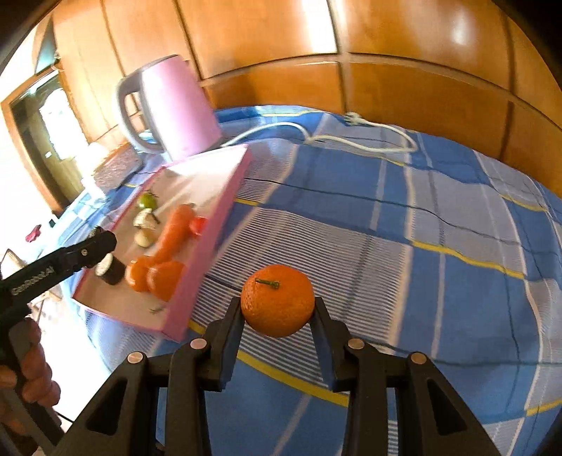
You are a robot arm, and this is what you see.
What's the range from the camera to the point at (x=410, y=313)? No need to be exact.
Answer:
14 centimetres
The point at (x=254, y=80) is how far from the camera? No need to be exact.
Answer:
40 centimetres
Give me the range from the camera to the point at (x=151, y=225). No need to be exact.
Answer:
25 centimetres
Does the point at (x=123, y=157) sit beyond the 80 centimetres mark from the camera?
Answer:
no
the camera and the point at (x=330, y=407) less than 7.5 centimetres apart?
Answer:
no
